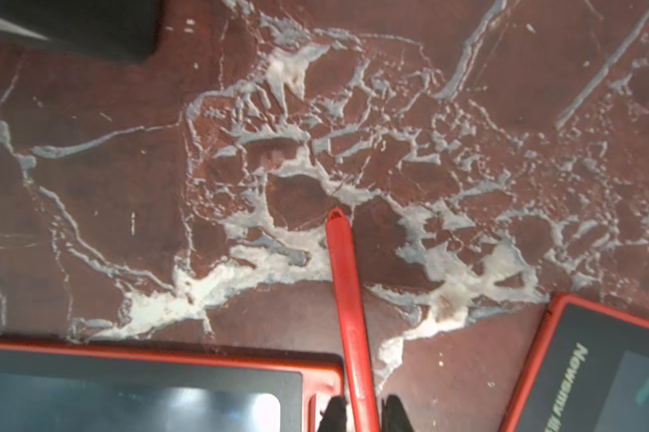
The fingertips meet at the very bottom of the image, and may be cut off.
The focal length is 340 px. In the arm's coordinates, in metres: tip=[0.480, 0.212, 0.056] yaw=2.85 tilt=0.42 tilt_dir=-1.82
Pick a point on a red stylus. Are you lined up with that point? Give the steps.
Red stylus: at (346, 289)
Where the gripper would land: (366, 359)
Gap right in the picture: about -0.007 m
Gap up in the picture: about 0.025 m
Picture right, in the arm's axes = (cos(yaw), sin(yaw)) = (cos(2.85), sin(2.85)) = (-0.958, 0.287)
Picture up, in the arm's axes = (-sin(yaw), cos(yaw)) = (-0.287, -0.958)
Move = gap right * picture right + gap up * picture up = -0.007 * (-0.958, 0.287) + 0.025 * (-0.287, -0.958) = (0.000, -0.026) m
New position = tip + move = (0.480, 0.212) + (0.000, -0.026) = (0.480, 0.186) m
Distance to move = sqrt(0.000^2 + (-0.026)^2) = 0.026 m
Lined up (within 0.02 m)? 0.026 >= 0.02, so no
